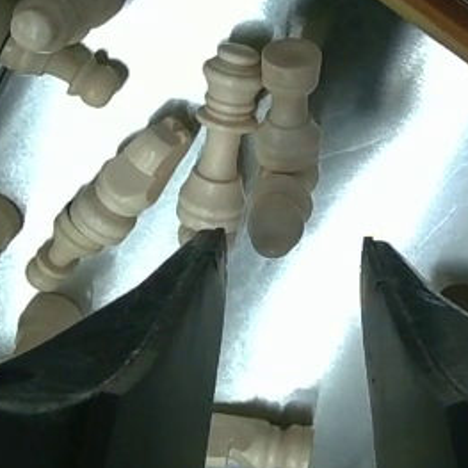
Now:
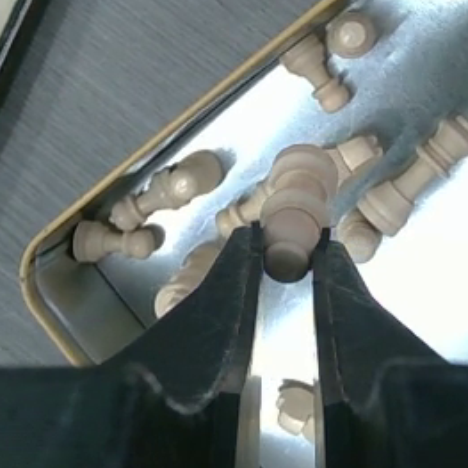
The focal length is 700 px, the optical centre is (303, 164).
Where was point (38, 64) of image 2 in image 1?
out of view
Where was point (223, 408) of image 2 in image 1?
on the gripper
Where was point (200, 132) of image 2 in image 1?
out of view
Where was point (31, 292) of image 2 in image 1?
out of view
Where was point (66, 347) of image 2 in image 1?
out of view
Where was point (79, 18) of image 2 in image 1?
out of view
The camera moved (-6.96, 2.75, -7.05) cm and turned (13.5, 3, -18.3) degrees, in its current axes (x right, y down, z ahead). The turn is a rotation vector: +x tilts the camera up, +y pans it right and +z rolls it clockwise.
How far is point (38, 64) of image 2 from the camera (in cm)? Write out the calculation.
Match in image 1: out of view, so can't triangulate
Depth ≈ 26.7 cm
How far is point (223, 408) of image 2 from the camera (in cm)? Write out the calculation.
Match in image 1: it moves with the camera, so can't triangulate
Depth ≈ 6.5 cm
